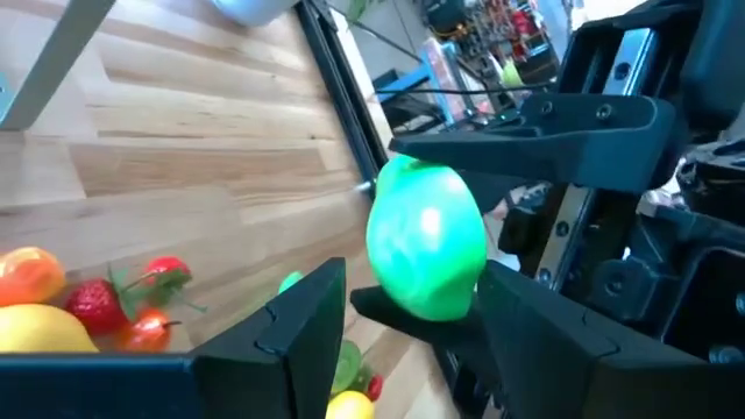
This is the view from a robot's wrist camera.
- Say whether the lemon at 40,329 is less than 0.3 metres from the pincer tips. Write 1 for yes and 0 for no.
= 1
- Calculate the end-effector-frame translation, excluding approach, that aligns the gripper with the strawberry at 94,306. Report lengths in meters.
= 0.162 left; 0.061 down
- The orange-yellow fruit at 32,271 closer than 0.09 metres to the fingertips? Write 1 for yes and 0 for no.
= 0
- How far in front of the end effector tip, along its axis, is the strawberry at 94,306, in meters?
= 0.075
